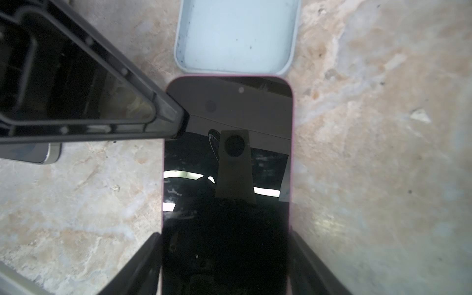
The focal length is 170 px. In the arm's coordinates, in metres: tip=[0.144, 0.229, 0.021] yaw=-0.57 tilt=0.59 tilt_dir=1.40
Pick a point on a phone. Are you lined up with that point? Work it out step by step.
Phone: pixel (228, 114)
Spot straight below the gripper: (221, 242)
Error right in the image ≈ 0.004 m
Error up in the image ≈ 0.069 m
Image right, in the arm's axes = (cos(yaw), sin(yaw)) = (cos(-0.57), sin(-0.57)) = (0.842, -0.540)
Image up, in the arm's axes = (-sin(yaw), cos(yaw)) = (0.540, 0.842)
Move = error right * image right + error up * image up = 0.004 * (0.842, -0.540) + 0.069 * (0.540, 0.842) = (0.041, 0.056) m
Goal = tip + move = (0.144, 0.229) + (0.041, 0.056) = (0.185, 0.285) m
Distance to move = sqrt(0.041^2 + 0.056^2) = 0.069 m
Lined up (within 0.02 m)? 0.069 >= 0.02, so no
